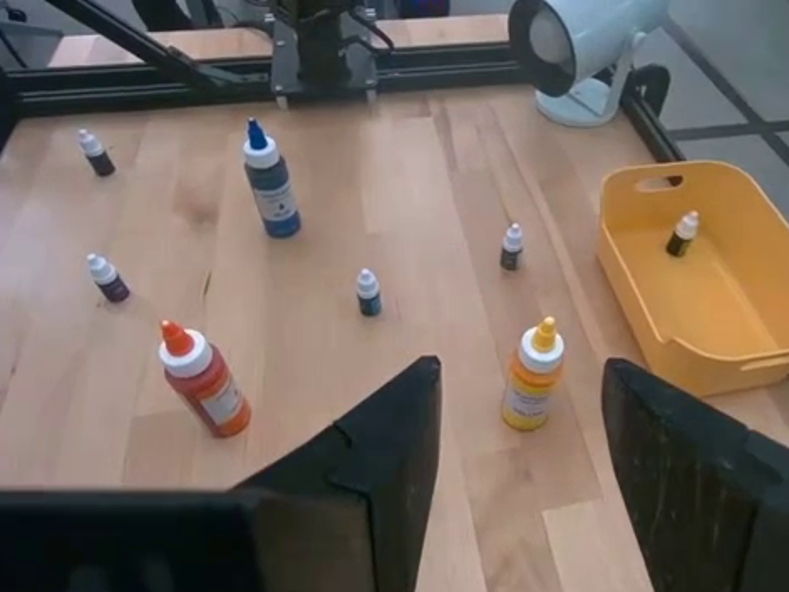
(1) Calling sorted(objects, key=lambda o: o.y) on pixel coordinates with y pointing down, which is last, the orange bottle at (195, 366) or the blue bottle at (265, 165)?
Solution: The orange bottle.
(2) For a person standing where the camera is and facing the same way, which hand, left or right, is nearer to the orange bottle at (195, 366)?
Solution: Left.
